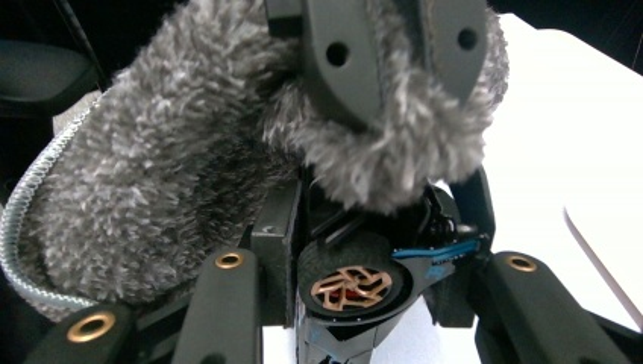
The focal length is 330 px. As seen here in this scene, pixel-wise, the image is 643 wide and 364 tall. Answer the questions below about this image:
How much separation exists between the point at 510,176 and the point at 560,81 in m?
0.19

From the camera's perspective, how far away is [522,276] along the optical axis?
2.42 inches

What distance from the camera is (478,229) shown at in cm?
7.0

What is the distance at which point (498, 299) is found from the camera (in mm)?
62

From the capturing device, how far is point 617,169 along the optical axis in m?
0.27

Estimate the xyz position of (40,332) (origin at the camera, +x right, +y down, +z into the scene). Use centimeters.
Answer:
(-20.6, 11.0, 24.1)

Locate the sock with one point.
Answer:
(182,166)

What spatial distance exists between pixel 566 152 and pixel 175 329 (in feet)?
1.09

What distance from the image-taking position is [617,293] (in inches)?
7.71

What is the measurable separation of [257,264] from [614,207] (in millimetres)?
286

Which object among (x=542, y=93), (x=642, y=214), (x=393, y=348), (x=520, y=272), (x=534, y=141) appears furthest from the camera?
(x=542, y=93)

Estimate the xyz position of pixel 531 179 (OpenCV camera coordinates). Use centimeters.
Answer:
(16.8, -0.3, 26.0)

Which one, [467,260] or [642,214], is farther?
[642,214]

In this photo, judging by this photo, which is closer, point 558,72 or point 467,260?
point 467,260

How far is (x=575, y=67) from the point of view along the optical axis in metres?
0.39

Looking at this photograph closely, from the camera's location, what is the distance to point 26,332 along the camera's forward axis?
0.24 m

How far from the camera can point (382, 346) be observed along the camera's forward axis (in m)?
0.18

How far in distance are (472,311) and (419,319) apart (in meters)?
0.12
